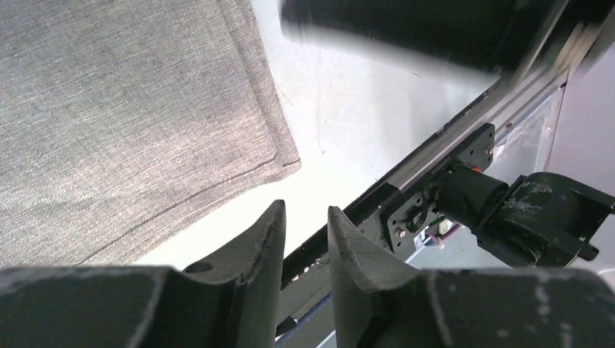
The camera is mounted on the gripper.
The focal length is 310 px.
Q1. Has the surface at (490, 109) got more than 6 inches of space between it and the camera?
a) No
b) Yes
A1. b)

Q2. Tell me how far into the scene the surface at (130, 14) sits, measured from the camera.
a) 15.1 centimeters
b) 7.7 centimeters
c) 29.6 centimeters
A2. a)

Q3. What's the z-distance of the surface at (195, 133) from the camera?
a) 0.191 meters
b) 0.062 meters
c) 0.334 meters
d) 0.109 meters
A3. a)

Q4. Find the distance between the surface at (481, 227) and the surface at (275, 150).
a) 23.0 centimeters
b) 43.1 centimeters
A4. a)

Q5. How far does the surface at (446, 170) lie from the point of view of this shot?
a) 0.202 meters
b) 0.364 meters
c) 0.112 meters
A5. b)

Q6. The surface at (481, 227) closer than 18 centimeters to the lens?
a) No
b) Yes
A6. a)

